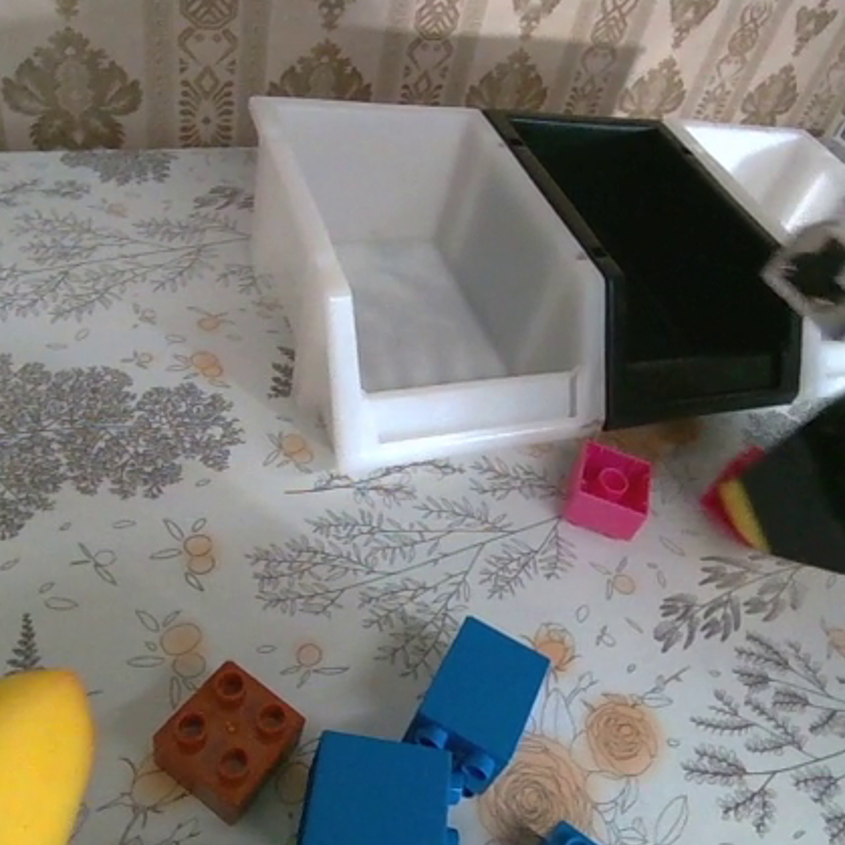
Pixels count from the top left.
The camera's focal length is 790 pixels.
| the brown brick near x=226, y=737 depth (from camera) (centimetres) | 22.8 |
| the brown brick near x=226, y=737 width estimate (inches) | 1.3 |
